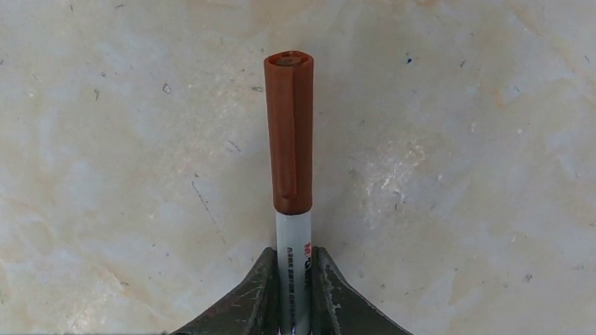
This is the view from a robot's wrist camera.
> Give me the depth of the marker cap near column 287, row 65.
About 101 millimetres.
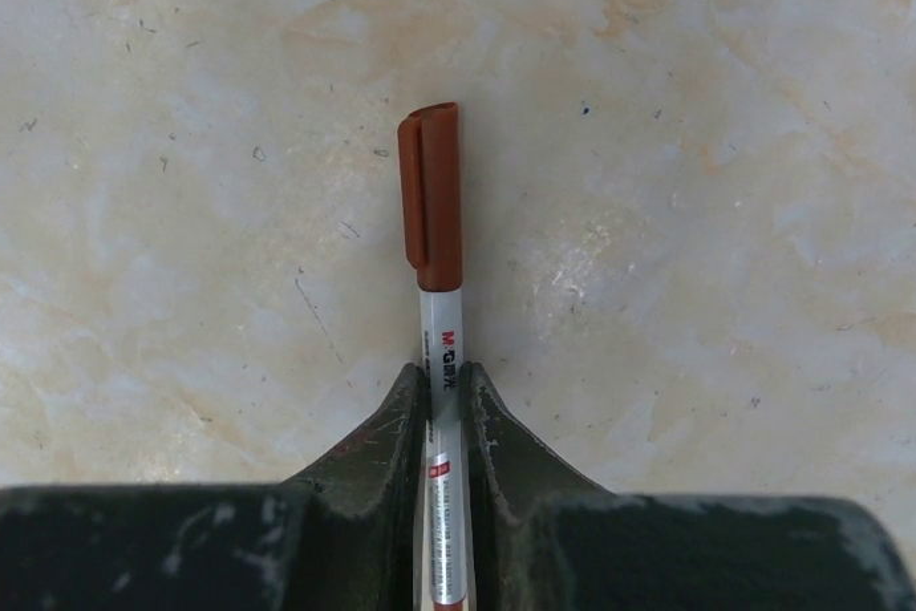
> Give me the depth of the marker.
About 123 millimetres.
